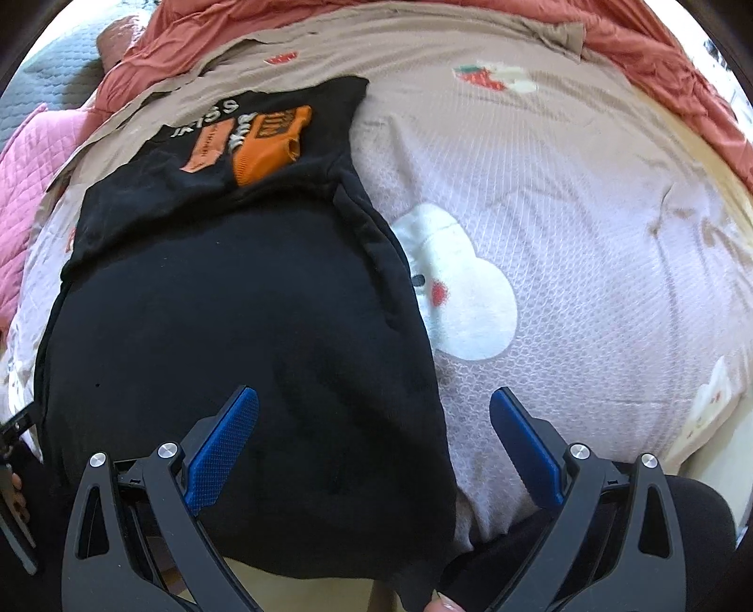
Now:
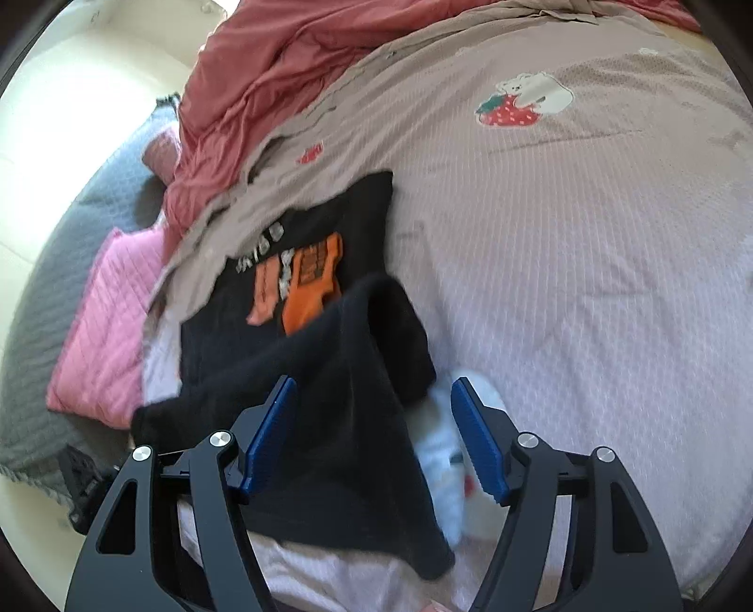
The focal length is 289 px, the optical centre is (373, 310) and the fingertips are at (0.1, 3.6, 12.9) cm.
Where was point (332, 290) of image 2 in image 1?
[296, 142]
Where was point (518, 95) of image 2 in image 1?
[493, 72]
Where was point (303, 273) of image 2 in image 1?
[263, 129]
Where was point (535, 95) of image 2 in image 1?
[507, 77]
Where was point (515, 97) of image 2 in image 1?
[490, 72]
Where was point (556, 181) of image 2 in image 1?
[509, 124]
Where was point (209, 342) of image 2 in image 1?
[123, 194]
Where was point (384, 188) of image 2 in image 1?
[361, 88]
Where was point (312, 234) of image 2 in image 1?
[277, 105]
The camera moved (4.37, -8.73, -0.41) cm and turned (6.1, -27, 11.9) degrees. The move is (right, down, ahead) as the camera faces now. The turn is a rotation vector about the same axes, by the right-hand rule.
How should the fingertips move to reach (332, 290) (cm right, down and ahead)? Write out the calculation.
Match in image 1: (296, 142)
Lens distortion: too large to triangulate
Estimated depth: about 21.4 cm
Right of the camera = (x - centre x) * depth / focal length = (332 - 373) * 21.4 / 289 = -3.0 cm
Down from the camera = (y - centre y) * depth / focal length = (290 - 310) * 21.4 / 289 = -1.5 cm
Offset = (right, down, depth) - fingertips = (-3.0, -1.5, 21.4) - (0.1, 3.6, 12.9) = (-3.1, -5.1, 8.5) cm
Between the fingers? no
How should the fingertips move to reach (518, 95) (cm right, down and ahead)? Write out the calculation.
Match in image 1: (493, 72)
Lens distortion: too large to triangulate
Estimated depth: about 18.3 cm
Right of the camera: about 13.2 cm
Down from the camera: about -19.4 cm
Offset = (right, down, depth) - fingertips = (13.2, -19.4, 18.3) - (0.1, 3.6, 12.9) = (13.1, -23.0, 5.4) cm
Between the fingers? no
